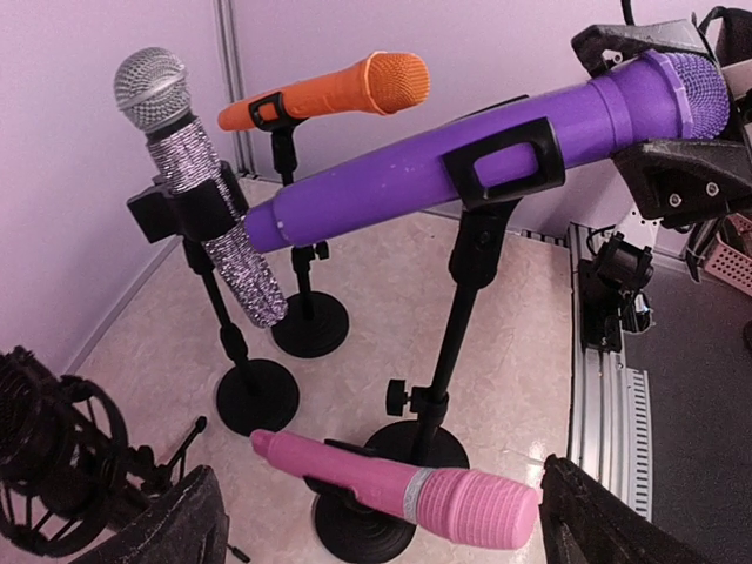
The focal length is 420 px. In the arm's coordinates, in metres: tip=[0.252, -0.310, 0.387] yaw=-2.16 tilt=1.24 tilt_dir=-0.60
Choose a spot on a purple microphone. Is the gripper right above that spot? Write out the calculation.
Purple microphone: at (653, 96)
Spot straight below the gripper: below the image
Gap right in the image ≈ 0.108 m
Gap up in the image ≈ 0.110 m
Image right, in the arm's axes = (cos(yaw), sin(yaw)) = (cos(-2.16), sin(-2.16)) = (-0.556, -0.831)
Image up, in the arm's axes = (-sin(yaw), cos(yaw)) = (0.831, -0.556)
Move = gap right × image right + gap up × image up = 0.108 × (-0.556, -0.831) + 0.110 × (0.831, -0.556) = (0.031, -0.151) m
New position = tip + move = (0.252, -0.310) + (0.031, -0.151) = (0.283, -0.461) m
Length of the move = √(0.031² + (-0.151)²) = 0.154 m
Lined up (within 0.02 m)? 0.154 ≥ 0.02, so no
